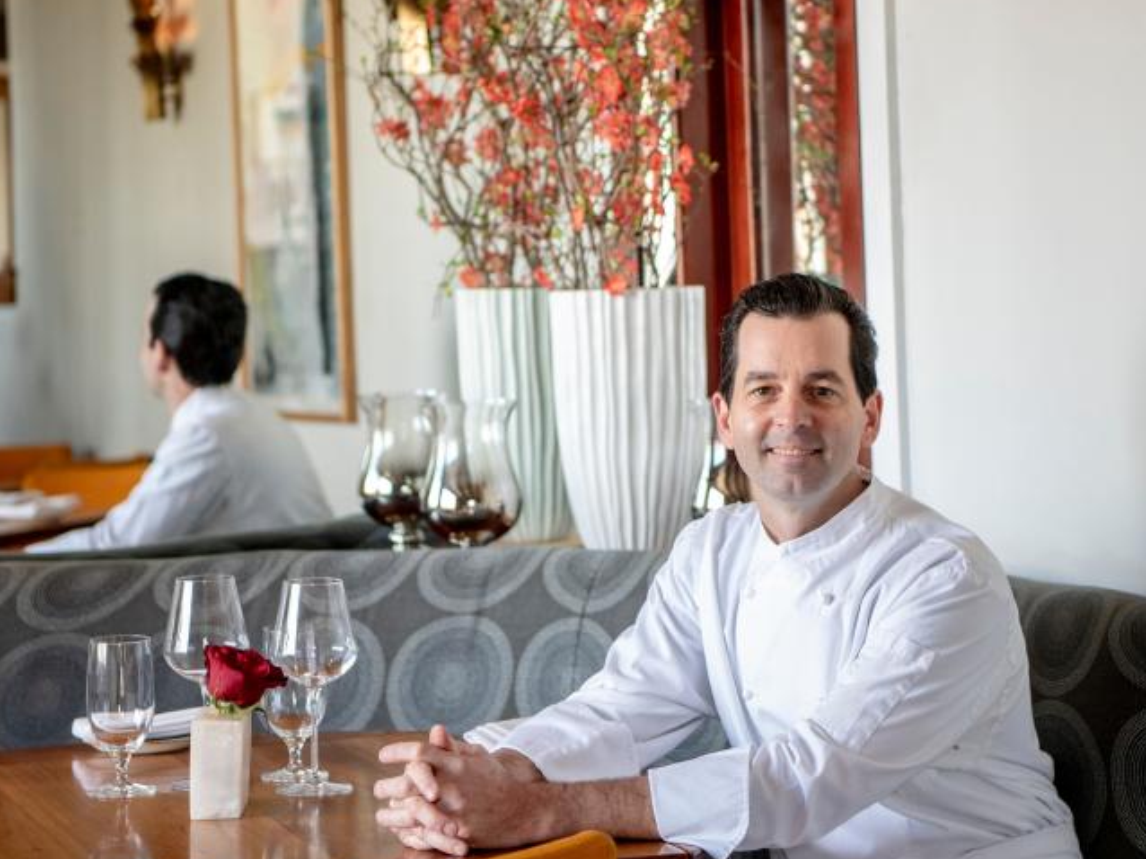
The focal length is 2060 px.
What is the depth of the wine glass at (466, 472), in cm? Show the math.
Endpoints: (469, 399), (469, 547)
Real size: about 25.8 cm
Apparent size = 547 - 399 = 148 px
Depth = focal length * real size / apparent size = 2060 * 25.8 / 148 = 359.1 cm
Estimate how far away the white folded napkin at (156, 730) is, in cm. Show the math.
Endpoints: (70, 727), (191, 724)
Real size: about 15.4 cm
Apparent size = sqrt((191 - 70)^2 + (727 - 724)^2) = 121 px
Depth = focal length * real size / apparent size = 2060 * 15.4 / 121 = 262.2 cm
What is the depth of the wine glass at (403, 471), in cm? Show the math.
Endpoints: (400, 392), (394, 549)
Real size: about 28.3 cm
Apparent size = sqrt((400 - 394)^2 + (549 - 392)^2) = 157 px
Depth = focal length * real size / apparent size = 2060 * 28.3 / 157 = 371.3 cm
